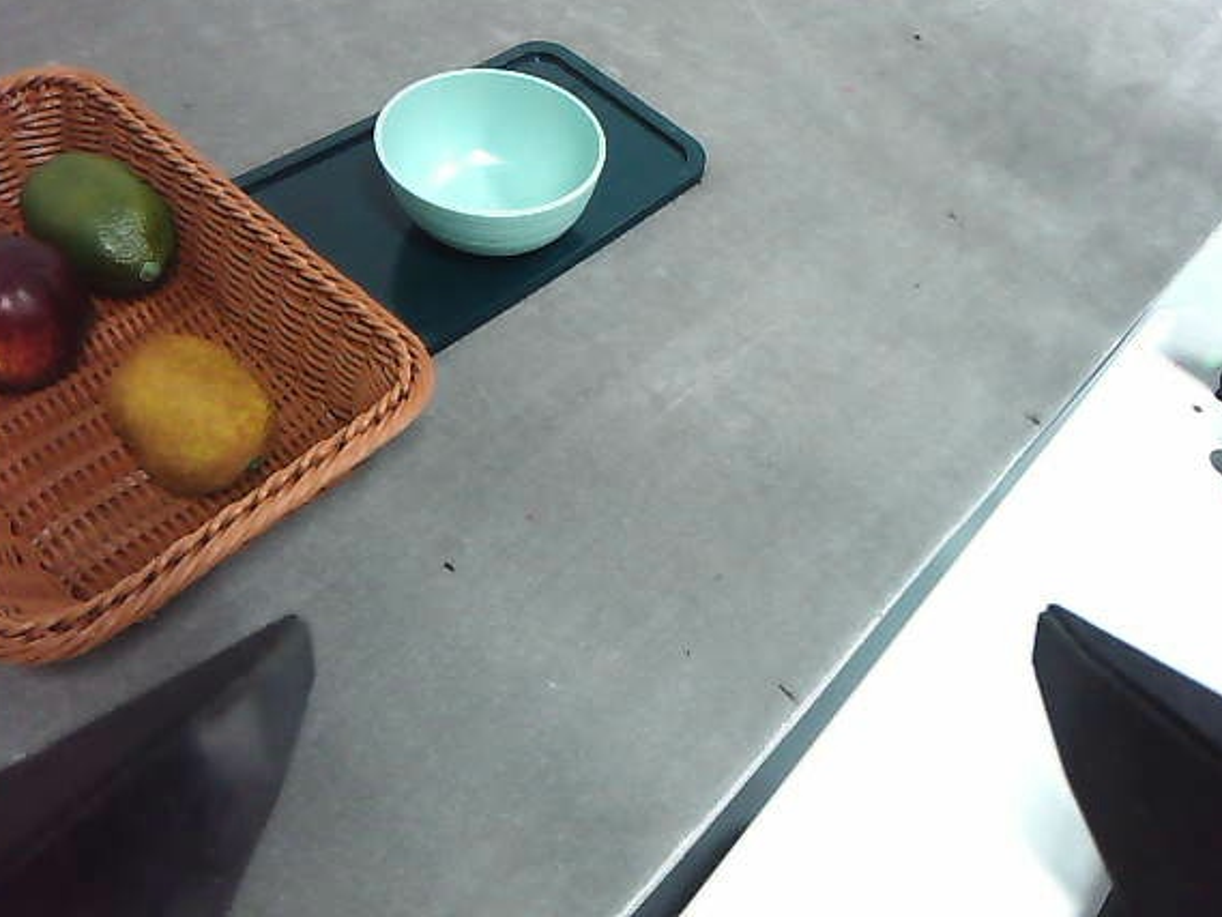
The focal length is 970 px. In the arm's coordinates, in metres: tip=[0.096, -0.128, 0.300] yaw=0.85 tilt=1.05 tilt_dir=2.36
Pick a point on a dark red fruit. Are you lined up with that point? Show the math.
Dark red fruit: at (22, 308)
Spot straight below the gripper: below the image
Offset right in the image ≈ -0.255 m
Offset up in the image ≈ 0.240 m
Image right, in the arm's axes = (cos(yaw), sin(yaw)) = (cos(0.85), sin(0.85)) = (0.660, 0.751)
Image up, in the arm's axes = (-sin(yaw), cos(yaw)) = (-0.751, 0.660)
Move = offset right × image right + offset up × image up = -0.255 × (0.660, 0.751) + 0.240 × (-0.751, 0.660) = (-0.349, -0.033) m
Target = tip + move = (0.096, -0.128) + (-0.349, -0.033) = (-0.253, -0.161) m
Length of the move = √((-0.349)² + (-0.033)²) = 0.351 m
Lined up (within 0.02 m)? 0.351 ≥ 0.02, so no
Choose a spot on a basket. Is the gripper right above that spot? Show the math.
Basket: at (383, 361)
Spot straight below the gripper: below the image
Offset right in the image ≈ -0.106 m
Offset up in the image ≈ 0.231 m
Image right, in the arm's axes = (cos(yaw), sin(yaw)) = (cos(0.85), sin(0.85)) = (0.660, 0.751)
Image up, in the arm's axes = (-sin(yaw), cos(yaw)) = (-0.751, 0.660)
Move = offset right × image right + offset up × image up = -0.106 × (0.660, 0.751) + 0.231 × (-0.751, 0.660) = (-0.243, 0.073) m
Target = tip + move = (0.096, -0.128) + (-0.243, 0.073) = (-0.147, -0.055) m
Length of the move = √((-0.243)² + 0.073²) = 0.254 m
Lined up (within 0.02 m)? 0.254 ≥ 0.02, so no
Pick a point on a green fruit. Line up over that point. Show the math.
Green fruit: at (99, 215)
Spot straight below the gripper: below the image
Offset right in the image ≈ -0.242 m
Offset up in the image ≈ 0.297 m
Image right, in the arm's axes = (cos(yaw), sin(yaw)) = (cos(0.85), sin(0.85)) = (0.660, 0.751)
Image up, in the arm's axes = (-sin(yaw), cos(yaw)) = (-0.751, 0.660)
Move = offset right × image right + offset up × image up = -0.242 × (0.660, 0.751) + 0.297 × (-0.751, 0.660) = (-0.383, 0.014) m
Target = tip + move = (0.096, -0.128) + (-0.383, 0.014) = (-0.287, -0.114) m
Length of the move = √((-0.383)² + 0.014²) = 0.383 m
Lined up already (within 0.02 m)? 0.383 ≥ 0.02, so no
